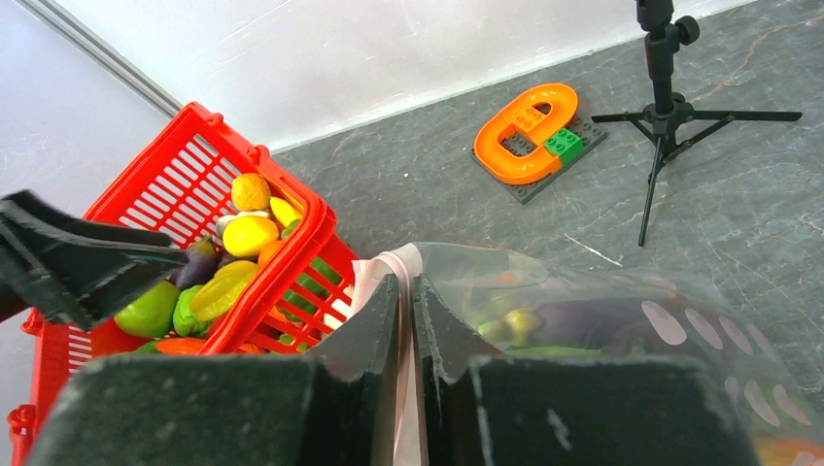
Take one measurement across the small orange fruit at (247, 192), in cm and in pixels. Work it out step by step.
True size: about 5.6 cm
Edge pixels: (231, 192), (270, 192)
Apparent size = 270 - 231 = 39 px
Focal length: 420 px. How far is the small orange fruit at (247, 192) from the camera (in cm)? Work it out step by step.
Distance = focal length * true size / apparent size = 420 * 5.6 / 39 = 60.3 cm
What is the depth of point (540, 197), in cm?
49.7
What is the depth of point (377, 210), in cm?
64.0
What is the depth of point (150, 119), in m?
0.855
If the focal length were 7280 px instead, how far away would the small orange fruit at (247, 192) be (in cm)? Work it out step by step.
Distance = focal length * true size / apparent size = 7280 * 5.6 / 39 = 1045.3 cm
